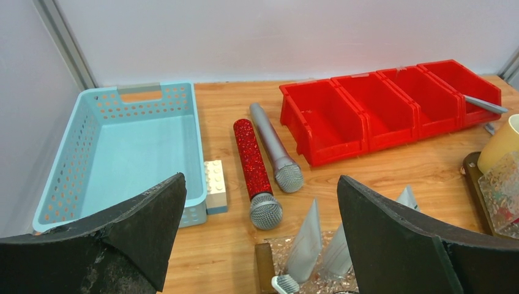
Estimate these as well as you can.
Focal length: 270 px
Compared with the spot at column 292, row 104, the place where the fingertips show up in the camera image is lower.
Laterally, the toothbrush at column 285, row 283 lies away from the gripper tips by 2.0 cm right.
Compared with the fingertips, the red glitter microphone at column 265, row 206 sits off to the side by 0.3 cm right.
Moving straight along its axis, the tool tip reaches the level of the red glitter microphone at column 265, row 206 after 9.8 cm.
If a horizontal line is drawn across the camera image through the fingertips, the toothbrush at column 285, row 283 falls below it.
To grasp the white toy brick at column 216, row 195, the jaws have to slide left.
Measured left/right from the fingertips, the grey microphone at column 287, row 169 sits 3.9 cm right.
